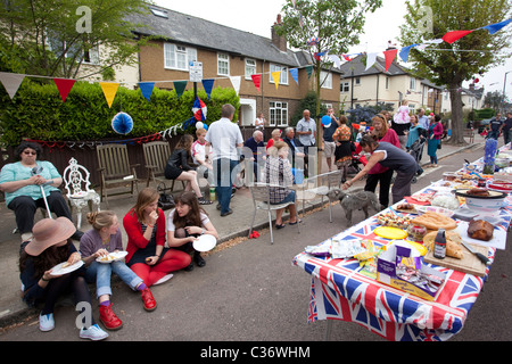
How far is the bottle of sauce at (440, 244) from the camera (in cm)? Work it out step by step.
Edge pixels: (440, 229), (439, 258)
Real size ≈ 19.3 cm
Apparent size = √((440 − 439)² + (258 − 229)²) = 29 px
Focal length ≈ 280 px
Depth = focal length × real size ÷ apparent size = 280 × 19.3 ÷ 29 = 186.3 cm
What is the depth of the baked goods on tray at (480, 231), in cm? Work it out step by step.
Edge pixels: (466, 230), (493, 230)
Real size ≈ 20.0 cm
Apparent size = 493 − 466 = 27 px
Depth = focal length × real size ÷ apparent size = 280 × 20.0 ÷ 27 = 207.4 cm
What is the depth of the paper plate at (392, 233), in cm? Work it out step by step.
Edge pixels: (373, 231), (407, 235)
Real size ≈ 28.2 cm
Apparent size = √((407 − 373)² + (235 − 231)²) = 34 px
Depth = focal length × real size ÷ apparent size = 280 × 28.2 ÷ 34 = 232.2 cm
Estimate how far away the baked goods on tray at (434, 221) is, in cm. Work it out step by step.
Edge pixels: (412, 219), (456, 226)
Real size ≈ 37.2 cm
Apparent size = √((456 − 412)² + (226 − 219)²) = 45 px
Depth = focal length × real size ÷ apparent size = 280 × 37.2 ÷ 45 = 231.5 cm
